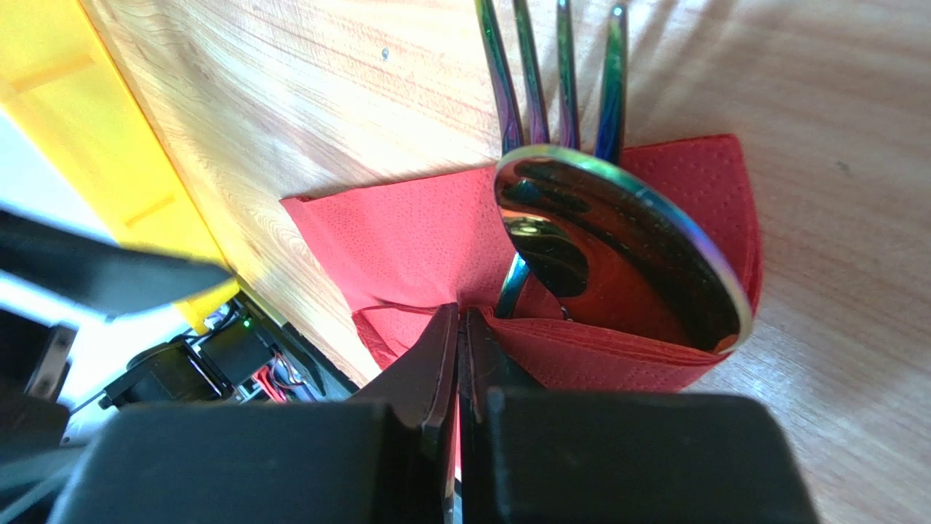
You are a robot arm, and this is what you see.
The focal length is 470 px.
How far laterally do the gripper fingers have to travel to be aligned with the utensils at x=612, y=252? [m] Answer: My estimate is 0.028m to the right.
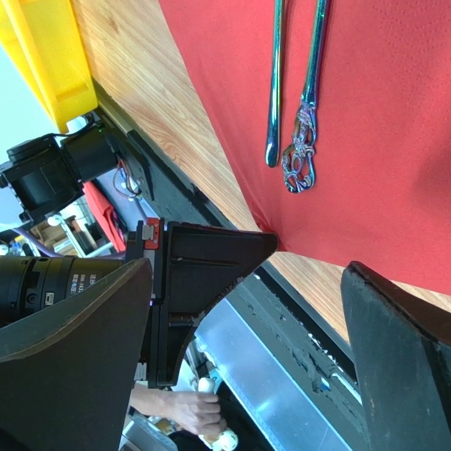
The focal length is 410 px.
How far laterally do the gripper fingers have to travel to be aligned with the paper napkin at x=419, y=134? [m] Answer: My estimate is 0.065m to the right.
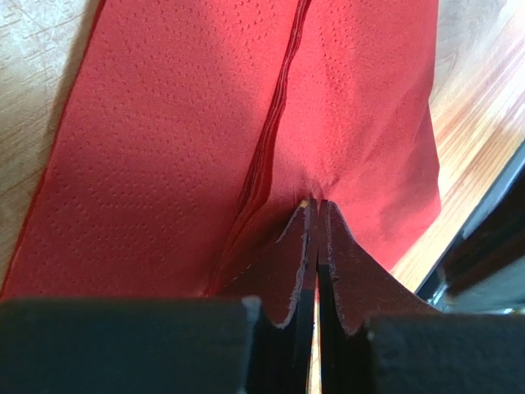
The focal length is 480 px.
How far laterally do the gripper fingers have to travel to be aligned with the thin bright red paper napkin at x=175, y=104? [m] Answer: My estimate is 0.028m to the left.
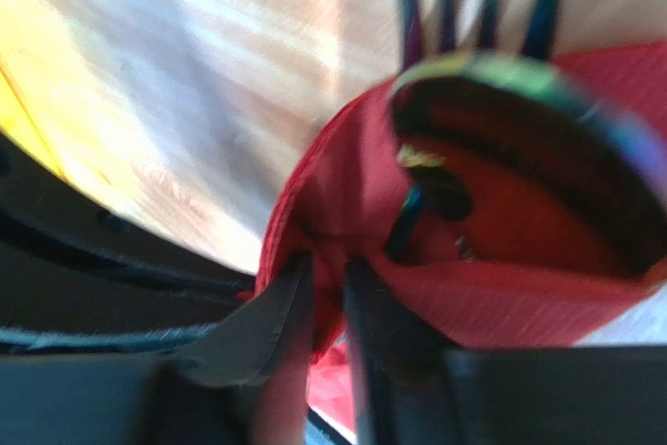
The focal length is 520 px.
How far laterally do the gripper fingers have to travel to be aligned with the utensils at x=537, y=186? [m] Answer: My estimate is 0.033m to the right.
